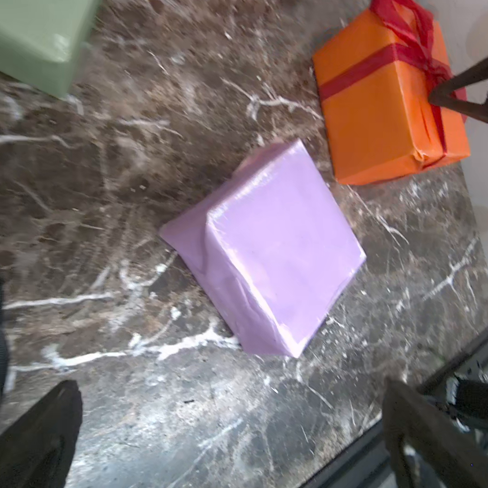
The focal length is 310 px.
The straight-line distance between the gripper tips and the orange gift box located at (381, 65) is 0.382 m.
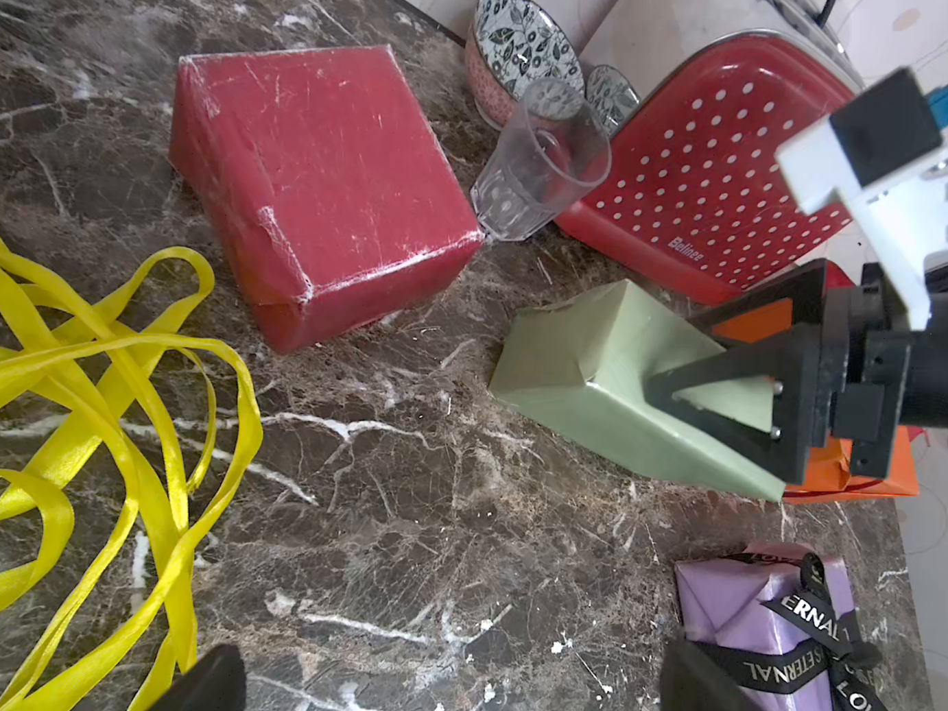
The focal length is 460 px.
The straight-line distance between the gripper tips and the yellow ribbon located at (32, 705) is 0.223 m.
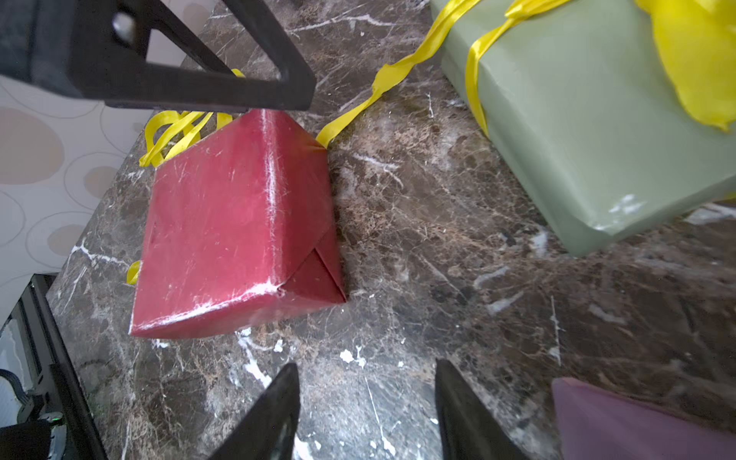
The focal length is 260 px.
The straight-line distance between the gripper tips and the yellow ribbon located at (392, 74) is 0.225 m.
